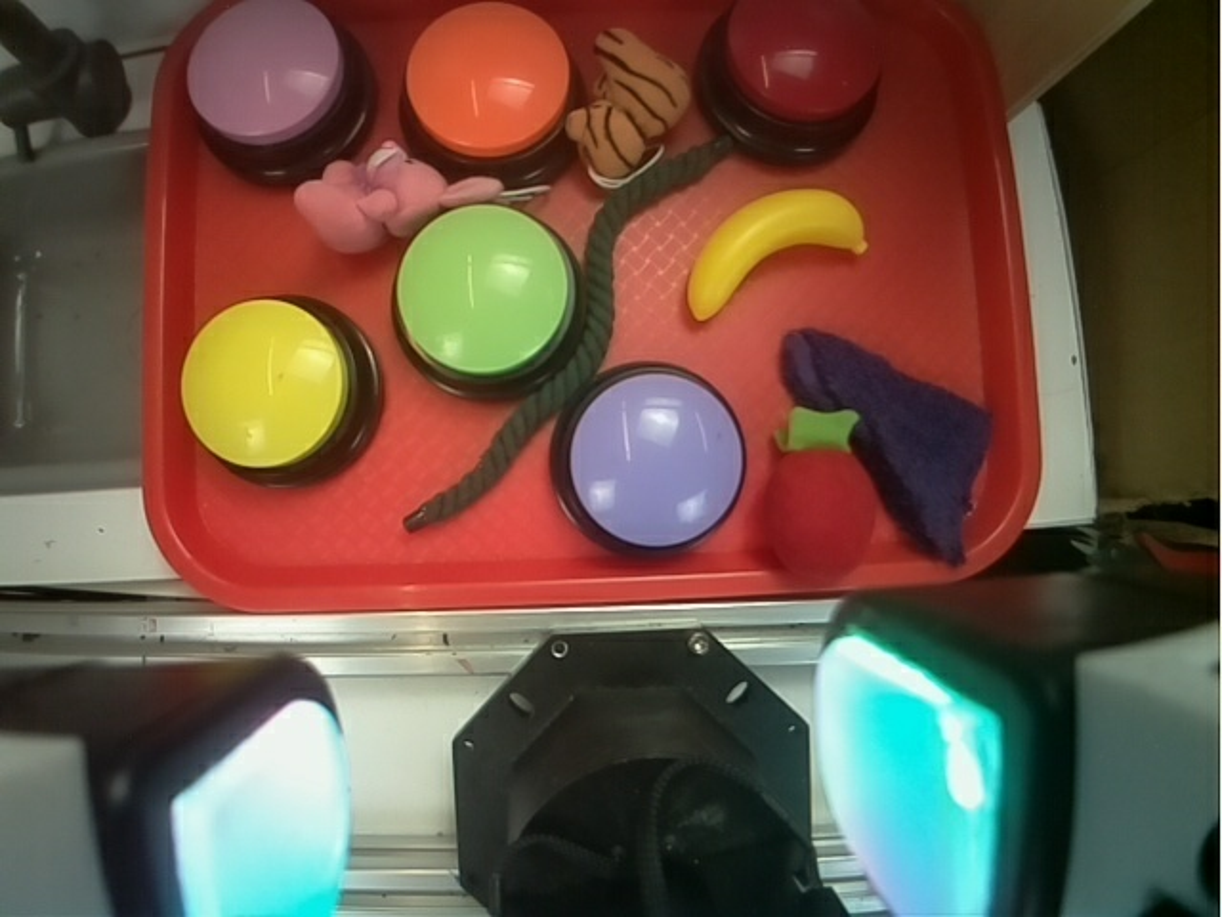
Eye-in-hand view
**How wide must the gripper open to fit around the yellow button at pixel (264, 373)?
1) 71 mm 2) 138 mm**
1

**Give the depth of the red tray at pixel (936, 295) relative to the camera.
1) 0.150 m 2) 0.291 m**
2

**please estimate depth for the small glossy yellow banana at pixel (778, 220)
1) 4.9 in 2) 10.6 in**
2

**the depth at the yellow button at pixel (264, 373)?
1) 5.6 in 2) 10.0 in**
2

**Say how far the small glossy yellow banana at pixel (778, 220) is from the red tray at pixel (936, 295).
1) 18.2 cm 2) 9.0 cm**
2

